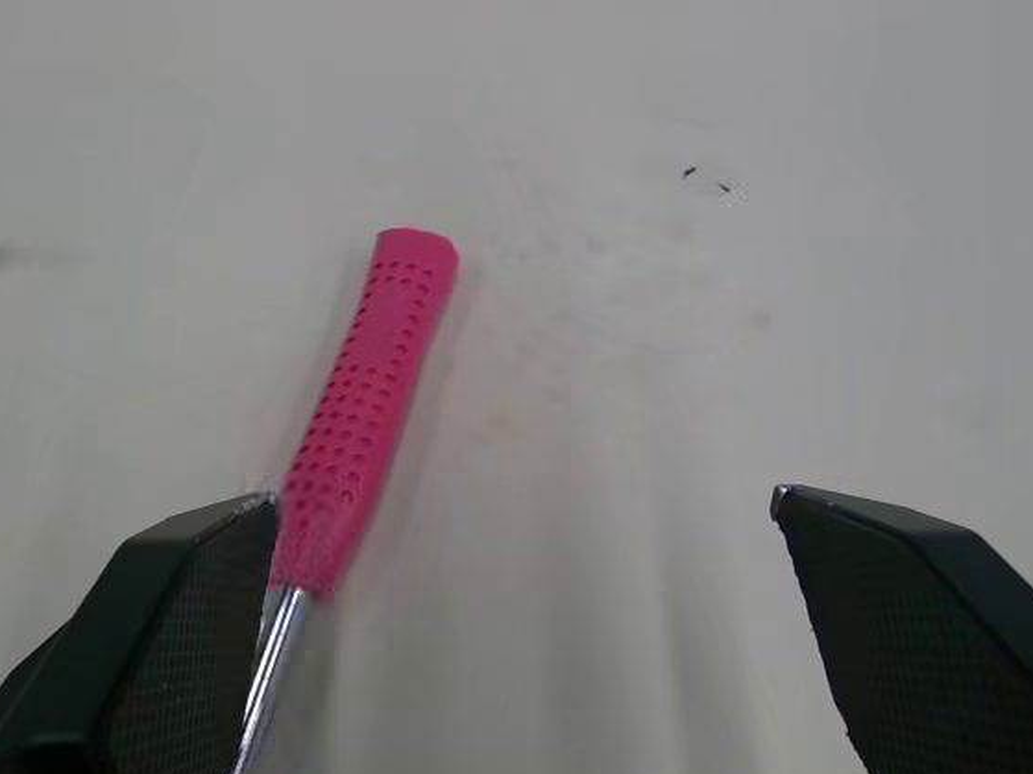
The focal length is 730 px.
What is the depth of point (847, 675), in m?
0.085
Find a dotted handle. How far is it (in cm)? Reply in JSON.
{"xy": [344, 453], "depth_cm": 16.5}
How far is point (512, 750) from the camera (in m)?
0.139
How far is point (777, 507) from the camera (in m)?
0.102
